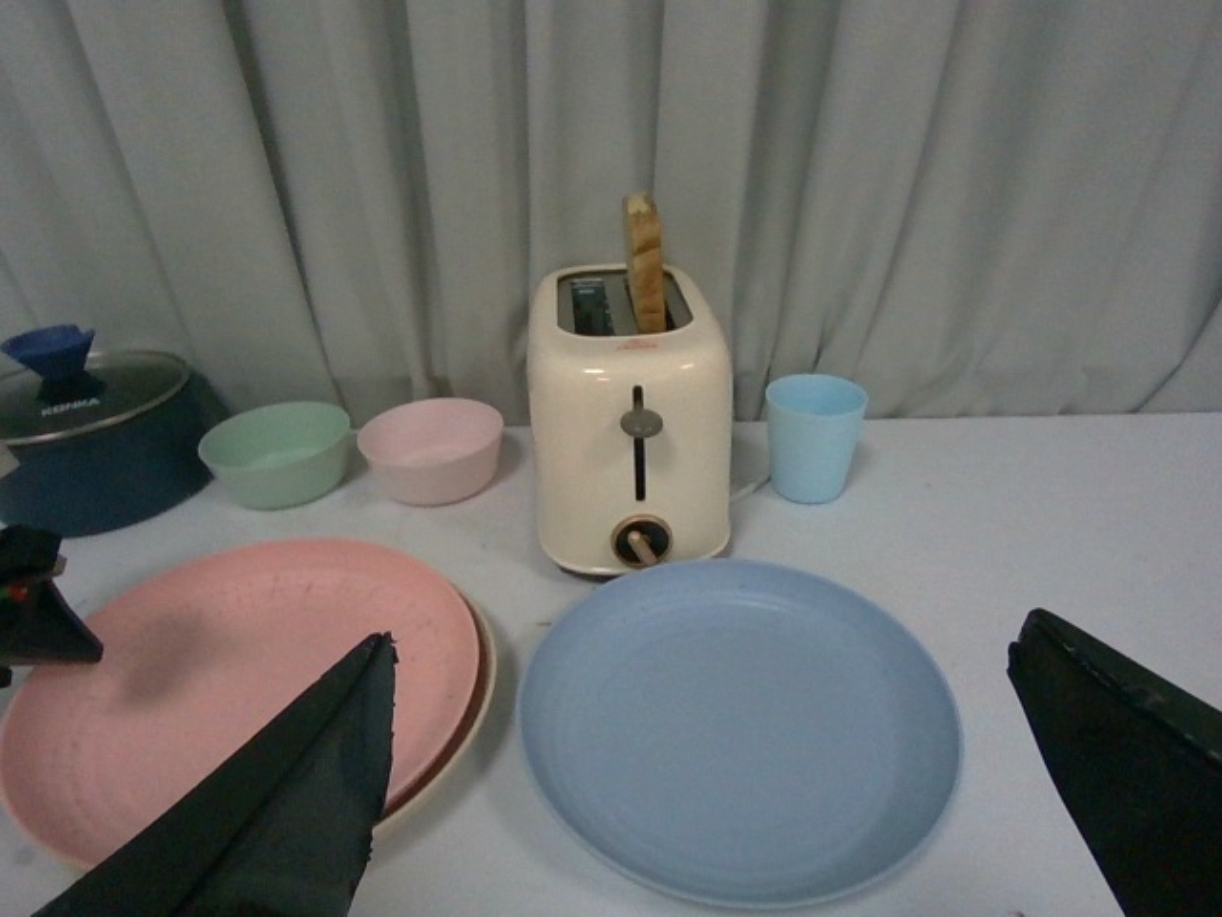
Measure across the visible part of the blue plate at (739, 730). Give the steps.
Physical size ≈ 21.7 cm
Opposite edges: (532, 664), (945, 802)
Size in the image = √((945 - 532)² + (802 - 664)²) = 435 px
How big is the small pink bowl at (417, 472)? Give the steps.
Physical size ≈ 11.0 cm
Opposite edges: (361, 451), (497, 451)
Size in the image = 497 - 361 = 136 px
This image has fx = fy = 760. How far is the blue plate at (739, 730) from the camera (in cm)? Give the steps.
Depth = focal length × physical size / size in the image = 760 × 21.7 / 435 = 37.9 cm
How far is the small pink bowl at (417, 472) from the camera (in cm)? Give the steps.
Depth = focal length × physical size / size in the image = 760 × 11.0 / 136 = 61.5 cm
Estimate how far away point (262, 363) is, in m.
0.683
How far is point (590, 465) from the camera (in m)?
0.474
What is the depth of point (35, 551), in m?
0.378
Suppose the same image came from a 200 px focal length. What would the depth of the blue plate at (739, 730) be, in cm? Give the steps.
Depth = focal length × physical size / size in the image = 200 × 21.7 / 435 = 10.0 cm
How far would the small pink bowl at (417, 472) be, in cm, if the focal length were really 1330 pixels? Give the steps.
Depth = focal length × physical size / size in the image = 1330 × 11.0 / 136 = 107.6 cm
